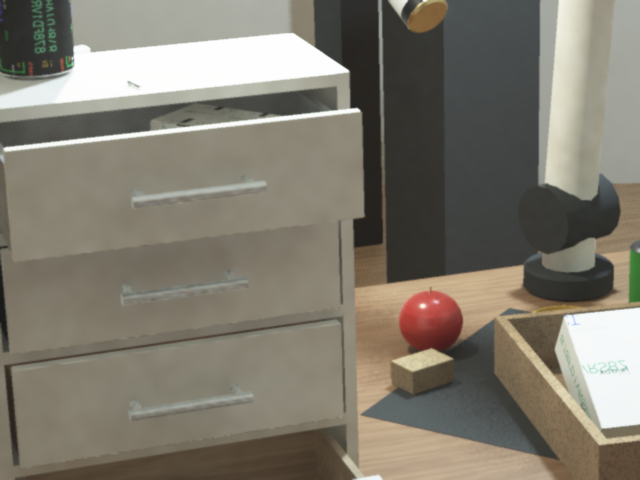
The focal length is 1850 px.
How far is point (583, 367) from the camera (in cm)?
204.5
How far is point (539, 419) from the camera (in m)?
2.116
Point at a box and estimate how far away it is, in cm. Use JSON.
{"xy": [422, 371], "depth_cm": 223.3}
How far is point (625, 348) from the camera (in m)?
2.067
